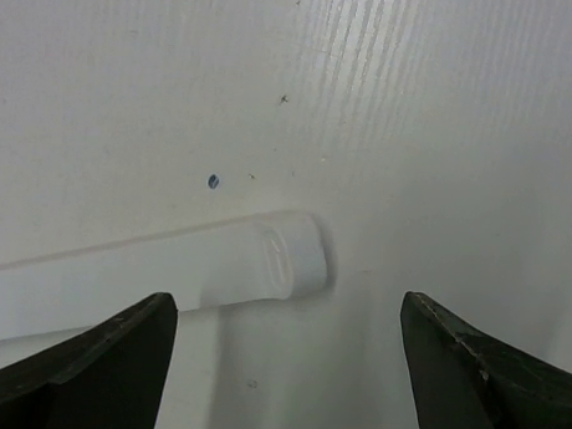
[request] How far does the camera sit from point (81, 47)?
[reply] Around 19.3 centimetres.
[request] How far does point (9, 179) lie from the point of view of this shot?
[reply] Around 20.6 centimetres.
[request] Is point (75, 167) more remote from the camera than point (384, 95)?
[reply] Yes.
